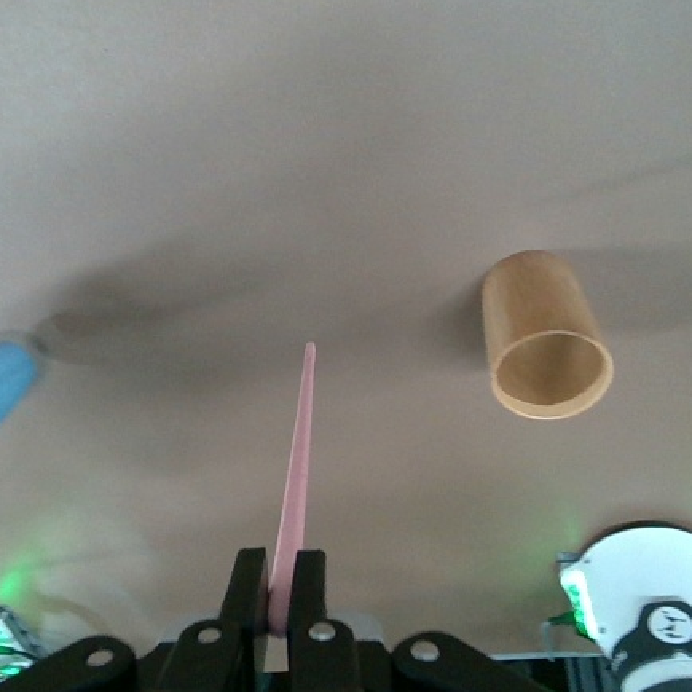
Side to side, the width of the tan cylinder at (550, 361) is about 8.1 cm.
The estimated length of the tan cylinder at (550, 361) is 13.9 cm.
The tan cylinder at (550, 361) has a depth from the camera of 49.4 cm.
